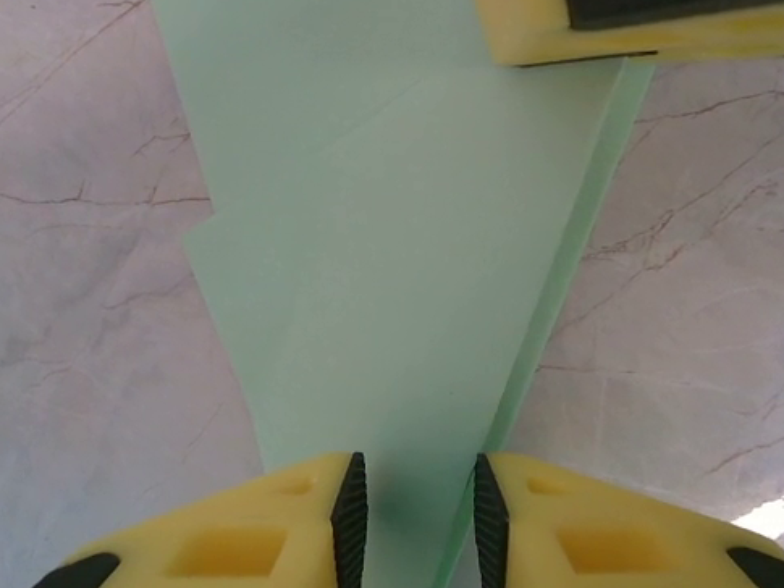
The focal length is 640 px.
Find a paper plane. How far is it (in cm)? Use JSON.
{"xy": [390, 210], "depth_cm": 11.5}
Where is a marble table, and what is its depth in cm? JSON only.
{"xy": [37, 341], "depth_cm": 12.0}
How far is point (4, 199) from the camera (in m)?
0.123
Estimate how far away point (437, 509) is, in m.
0.110
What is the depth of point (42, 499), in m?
0.117
